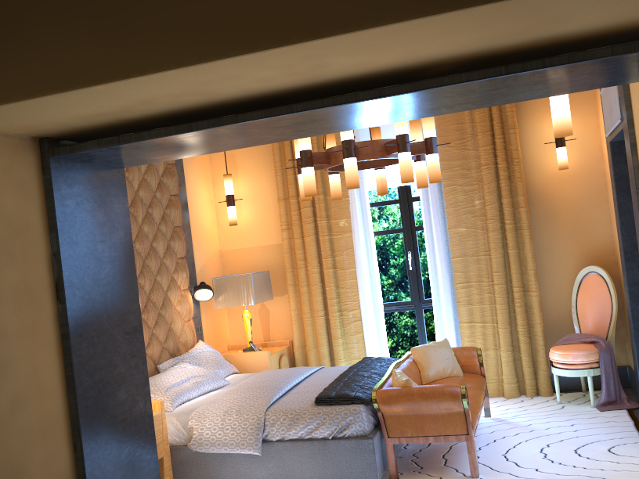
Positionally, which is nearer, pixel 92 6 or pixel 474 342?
pixel 92 6

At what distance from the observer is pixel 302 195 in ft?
16.8

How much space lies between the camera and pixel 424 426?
451 cm

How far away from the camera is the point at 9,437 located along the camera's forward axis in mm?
2651

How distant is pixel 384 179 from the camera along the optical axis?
17.8 feet

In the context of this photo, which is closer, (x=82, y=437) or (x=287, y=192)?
(x=82, y=437)

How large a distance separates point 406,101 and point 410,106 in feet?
0.41

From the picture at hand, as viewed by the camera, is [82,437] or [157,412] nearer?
[82,437]

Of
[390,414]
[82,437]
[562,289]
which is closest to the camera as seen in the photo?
[82,437]

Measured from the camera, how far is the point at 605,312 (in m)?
6.03

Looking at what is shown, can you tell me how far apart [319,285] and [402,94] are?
4.46 m

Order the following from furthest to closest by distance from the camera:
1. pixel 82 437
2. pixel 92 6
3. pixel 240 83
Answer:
1. pixel 82 437
2. pixel 240 83
3. pixel 92 6

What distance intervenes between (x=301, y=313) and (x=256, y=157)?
5.55ft

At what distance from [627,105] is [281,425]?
3.10 meters

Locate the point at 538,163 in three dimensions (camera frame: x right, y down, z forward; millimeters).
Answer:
(2045, -713, 6463)

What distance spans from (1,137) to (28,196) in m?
0.26

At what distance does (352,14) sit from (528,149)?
4829 millimetres

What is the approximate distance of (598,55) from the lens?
7.72ft

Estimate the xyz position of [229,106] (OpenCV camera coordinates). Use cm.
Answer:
(-36, -54, 282)

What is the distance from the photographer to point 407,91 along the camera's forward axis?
8.34 ft

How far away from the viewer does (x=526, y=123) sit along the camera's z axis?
21.3 ft

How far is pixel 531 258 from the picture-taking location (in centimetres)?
630

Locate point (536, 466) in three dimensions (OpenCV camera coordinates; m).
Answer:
(1.41, 1.48, 4.49)
